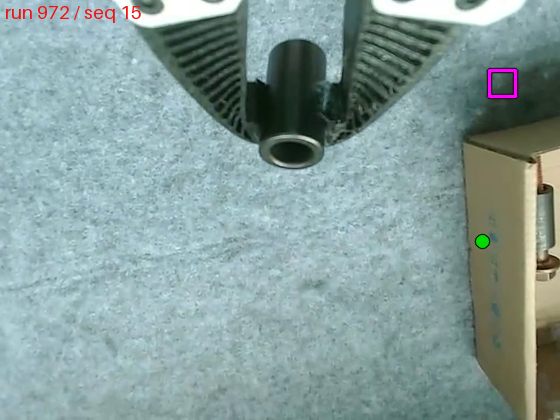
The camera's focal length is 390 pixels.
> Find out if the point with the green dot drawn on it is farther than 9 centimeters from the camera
yep
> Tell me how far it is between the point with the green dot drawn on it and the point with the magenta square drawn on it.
8.3 centimeters
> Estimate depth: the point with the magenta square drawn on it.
20.3 centimeters
